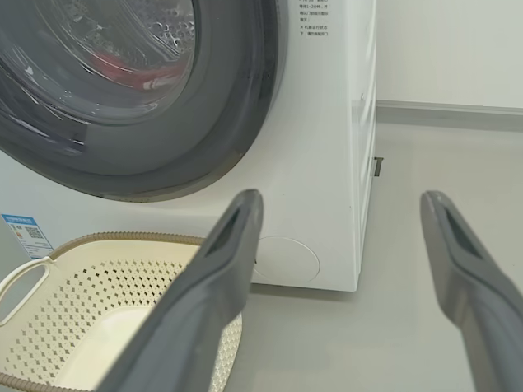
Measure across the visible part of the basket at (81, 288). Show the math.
Real span ≈ 21.8 cm
Endpoints: (10, 387), (123, 232)
Span in the image = √((123 - 10)² + (387 - 232)²) = 192 px
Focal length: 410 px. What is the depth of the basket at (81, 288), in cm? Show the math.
Distance from the camera = focal length · real span / span in the image = 410 · 21.8 / 192 = 46.6 cm
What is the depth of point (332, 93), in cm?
41.9
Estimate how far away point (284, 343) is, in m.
0.563
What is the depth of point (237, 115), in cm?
40.3
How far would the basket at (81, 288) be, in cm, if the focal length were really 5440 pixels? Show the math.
Distance from the camera = focal length · real span / span in the image = 5440 · 21.8 / 192 = 617.7 cm
